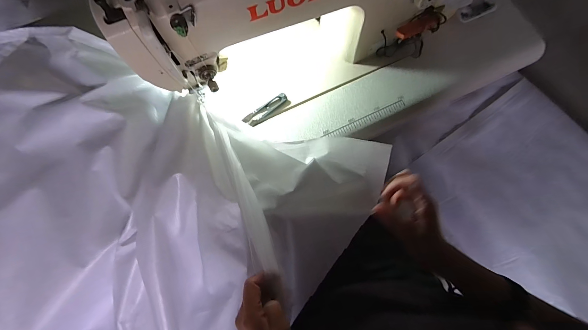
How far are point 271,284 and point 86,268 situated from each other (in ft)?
1.033

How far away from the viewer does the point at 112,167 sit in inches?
15.93

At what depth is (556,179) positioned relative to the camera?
24.18 inches

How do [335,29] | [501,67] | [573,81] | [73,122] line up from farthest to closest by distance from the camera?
[573,81] > [501,67] > [335,29] > [73,122]

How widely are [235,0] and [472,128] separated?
2.078ft

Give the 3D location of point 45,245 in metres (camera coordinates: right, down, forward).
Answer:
(-0.384, 0.125, 0.394)

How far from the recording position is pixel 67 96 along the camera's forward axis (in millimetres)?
412

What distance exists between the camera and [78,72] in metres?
0.428

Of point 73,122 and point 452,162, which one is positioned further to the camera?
point 452,162

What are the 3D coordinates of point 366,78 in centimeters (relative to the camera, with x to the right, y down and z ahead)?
(13.5, -16.3, 48.1)

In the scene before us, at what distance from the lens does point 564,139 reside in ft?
2.083

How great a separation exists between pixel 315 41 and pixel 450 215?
1.810 feet

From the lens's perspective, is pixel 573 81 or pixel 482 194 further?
pixel 573 81

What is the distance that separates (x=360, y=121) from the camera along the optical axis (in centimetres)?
46.2

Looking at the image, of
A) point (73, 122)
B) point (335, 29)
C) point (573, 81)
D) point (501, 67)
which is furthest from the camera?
point (573, 81)

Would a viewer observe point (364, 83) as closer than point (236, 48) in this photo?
Yes

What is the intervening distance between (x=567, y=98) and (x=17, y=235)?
1461 mm

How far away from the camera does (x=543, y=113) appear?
656 mm

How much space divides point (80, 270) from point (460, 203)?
0.794 m

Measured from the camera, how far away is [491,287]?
0.359 m

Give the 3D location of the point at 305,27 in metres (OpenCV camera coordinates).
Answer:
(0.024, -0.280, 0.518)

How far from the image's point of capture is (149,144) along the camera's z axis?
0.423 meters

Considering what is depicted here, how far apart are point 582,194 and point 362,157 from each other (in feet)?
2.113
